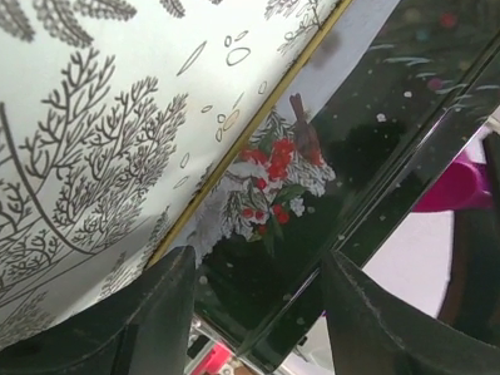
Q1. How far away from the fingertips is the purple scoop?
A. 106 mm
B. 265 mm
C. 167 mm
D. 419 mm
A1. C. 167 mm

